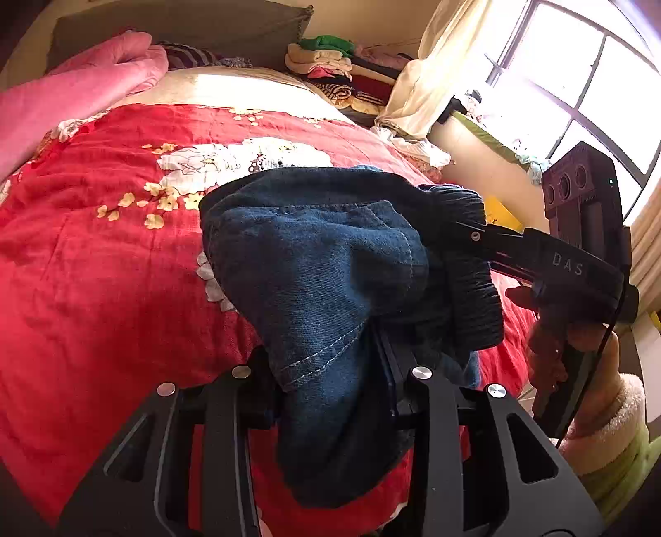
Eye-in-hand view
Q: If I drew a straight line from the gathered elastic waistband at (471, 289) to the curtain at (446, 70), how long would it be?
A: 188.1 centimeters
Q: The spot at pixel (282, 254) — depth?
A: 9.7 centimeters
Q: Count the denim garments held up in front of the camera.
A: There is one denim garment held up in front of the camera.
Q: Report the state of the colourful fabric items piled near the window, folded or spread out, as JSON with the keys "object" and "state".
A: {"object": "colourful fabric items", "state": "folded"}
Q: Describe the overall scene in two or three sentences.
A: A black gripper holds a bunched-up blue denim garment above a bed with a red, flower-patterned cover. Behind it are a grey headboard or cushion, pink bedding and a pile of folded cloth items, with a bright window and cream curtains to the right. A hand holding another black device marked DAS is visible at the right.
